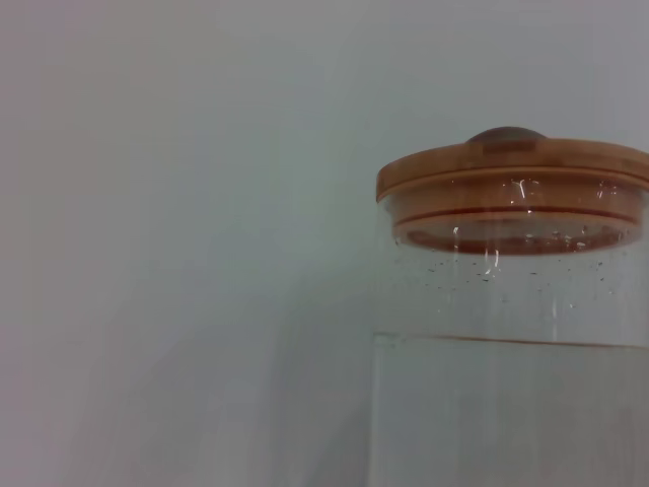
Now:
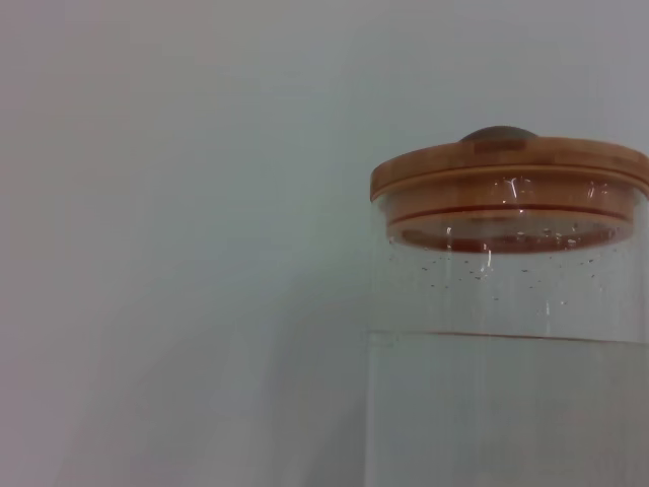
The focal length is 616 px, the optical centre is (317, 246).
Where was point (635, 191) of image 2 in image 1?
[643, 193]
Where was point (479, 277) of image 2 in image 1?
[487, 279]
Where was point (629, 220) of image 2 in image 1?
[637, 223]
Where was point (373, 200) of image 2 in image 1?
[379, 200]
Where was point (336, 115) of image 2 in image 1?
[342, 115]
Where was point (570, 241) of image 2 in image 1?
[579, 244]
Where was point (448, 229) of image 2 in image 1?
[455, 230]
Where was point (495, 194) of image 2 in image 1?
[503, 195]
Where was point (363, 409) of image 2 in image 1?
[368, 411]
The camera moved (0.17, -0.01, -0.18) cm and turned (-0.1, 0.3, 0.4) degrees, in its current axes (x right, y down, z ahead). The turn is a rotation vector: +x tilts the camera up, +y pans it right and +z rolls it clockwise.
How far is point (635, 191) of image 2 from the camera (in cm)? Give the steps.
In image 1: (643, 193)
Lens distortion: small
Without the rotation = (643, 193) rotated by (0.1, -0.3, -0.4) degrees = (639, 190)
Parallax in x = 639 − 635 = 4 px, too small to triangulate
Estimated depth ≈ 30.2 cm
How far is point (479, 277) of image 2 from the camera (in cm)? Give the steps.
In image 1: (487, 279)
Lens distortion: small
Without the rotation = (487, 279) rotated by (0.1, -0.3, -0.4) degrees = (484, 277)
Parallax in x = 484 − 479 = 5 px, too small to triangulate
Estimated depth ≈ 31.7 cm
